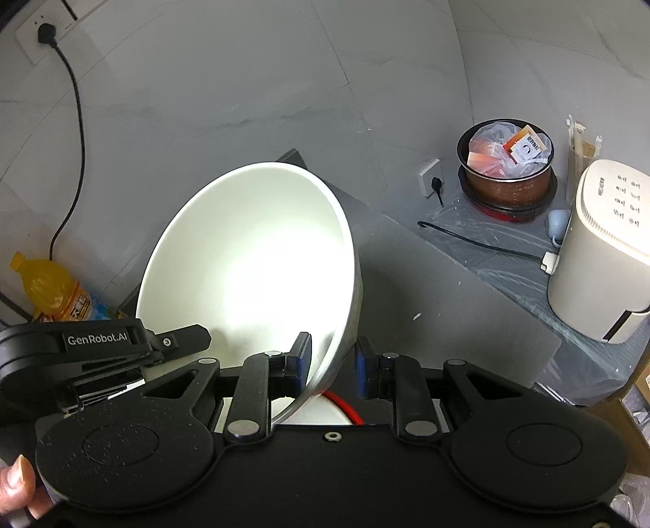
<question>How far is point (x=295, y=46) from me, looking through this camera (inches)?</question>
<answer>~15.9 inches</answer>
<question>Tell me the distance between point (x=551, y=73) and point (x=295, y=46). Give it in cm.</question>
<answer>~54.9 centimetres</answer>
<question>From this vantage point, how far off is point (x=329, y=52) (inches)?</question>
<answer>~17.3 inches</answer>
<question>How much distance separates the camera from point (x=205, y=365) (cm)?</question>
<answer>~8.5 centimetres</answer>
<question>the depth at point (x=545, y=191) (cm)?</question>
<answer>~51.4 centimetres</answer>
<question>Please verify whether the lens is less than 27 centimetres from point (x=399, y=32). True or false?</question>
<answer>False</answer>
